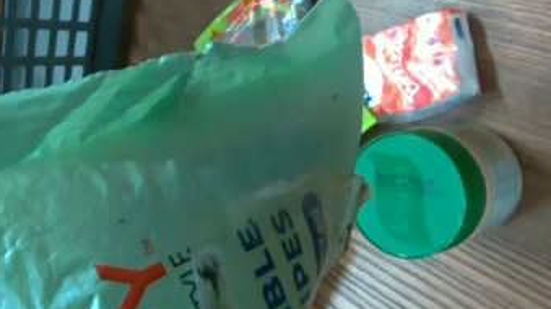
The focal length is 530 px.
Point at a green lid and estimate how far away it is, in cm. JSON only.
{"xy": [418, 217], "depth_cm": 26.0}
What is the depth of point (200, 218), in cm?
7.6
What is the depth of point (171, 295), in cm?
7.1
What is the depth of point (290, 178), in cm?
8.5
